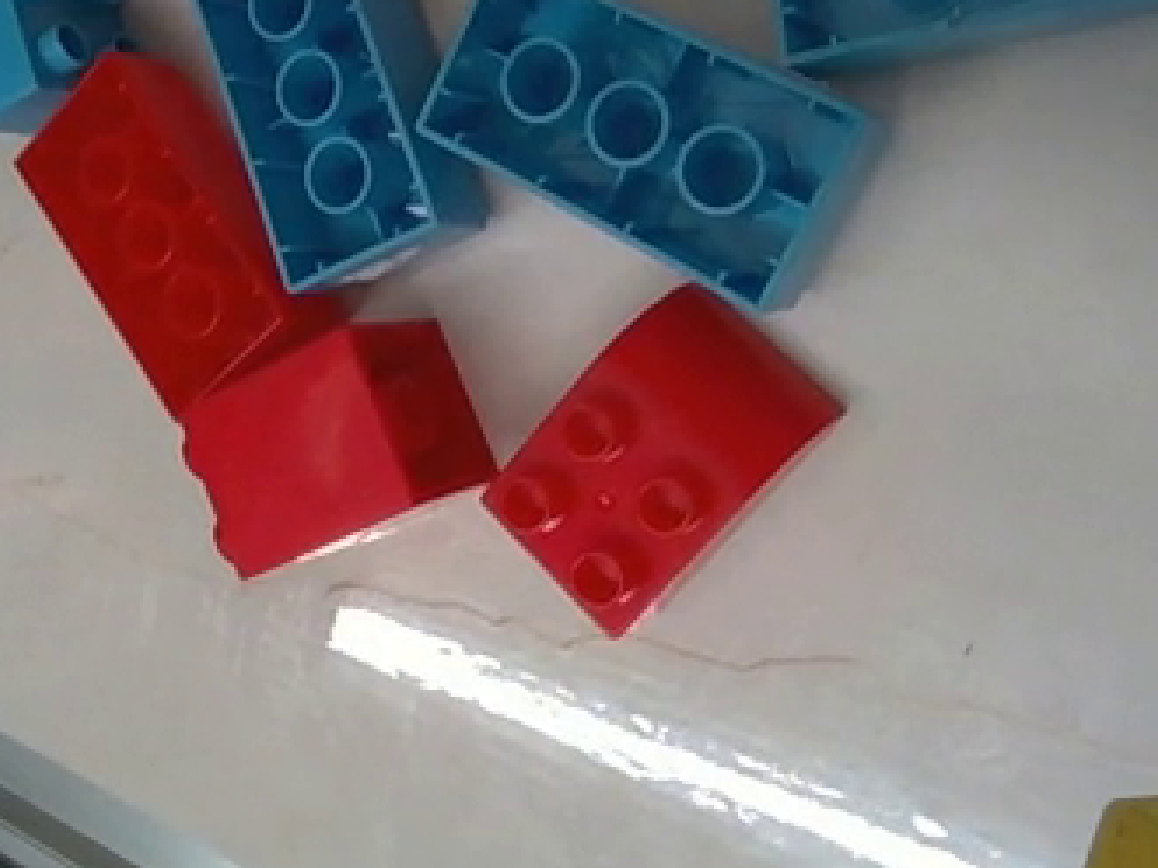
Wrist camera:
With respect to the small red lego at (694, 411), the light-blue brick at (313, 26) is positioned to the left in the frame.
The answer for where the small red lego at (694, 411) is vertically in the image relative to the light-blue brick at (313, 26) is down.
